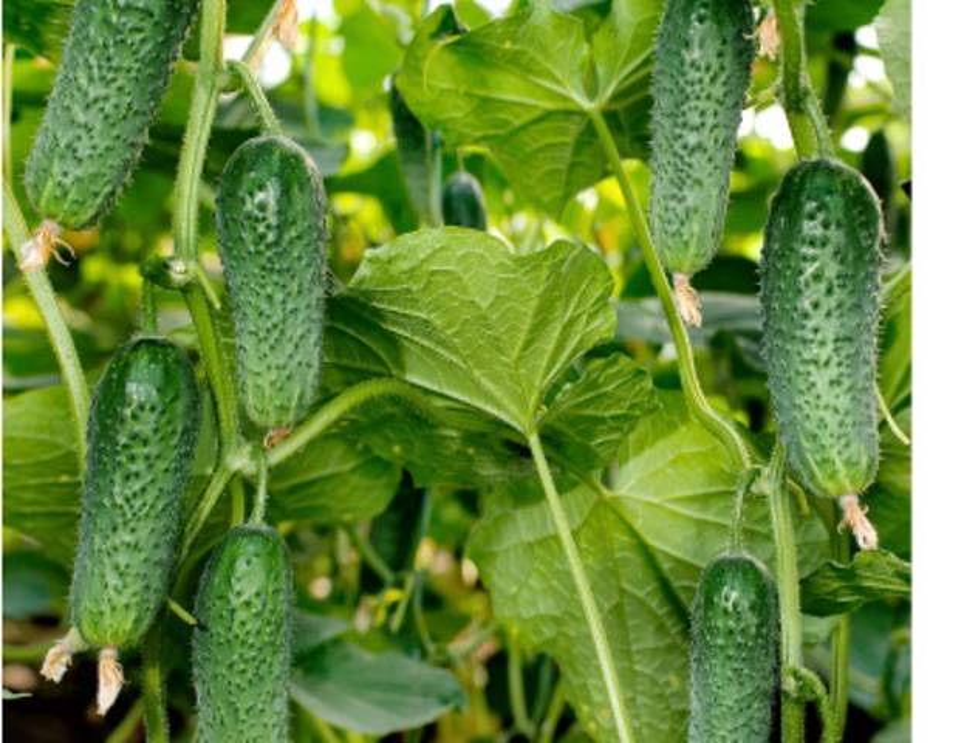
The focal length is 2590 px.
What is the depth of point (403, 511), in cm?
111.7
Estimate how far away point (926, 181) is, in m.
0.836
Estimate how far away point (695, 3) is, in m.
0.800
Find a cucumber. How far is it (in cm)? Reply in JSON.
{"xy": [823, 324], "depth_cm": 77.7}
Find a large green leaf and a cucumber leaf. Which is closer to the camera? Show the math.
Large green leaf: pixel (474, 318), depth ≈ 88.2 cm
Cucumber leaf: pixel (372, 689), depth ≈ 109.5 cm
Comparison: 88.2 < 109.5
Closer to the camera: large green leaf
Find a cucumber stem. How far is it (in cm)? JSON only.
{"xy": [670, 307], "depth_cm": 87.6}
